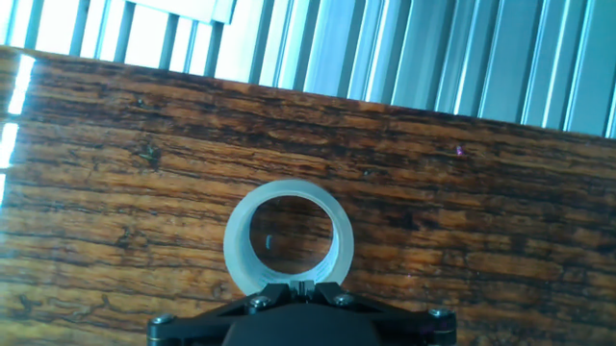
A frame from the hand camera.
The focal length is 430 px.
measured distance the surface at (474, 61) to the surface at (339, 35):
5 inches
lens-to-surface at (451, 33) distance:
15 inches
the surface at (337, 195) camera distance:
15 inches
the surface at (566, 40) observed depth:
15 inches
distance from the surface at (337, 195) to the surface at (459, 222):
4 inches
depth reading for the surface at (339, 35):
15 inches
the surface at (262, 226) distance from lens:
15 inches
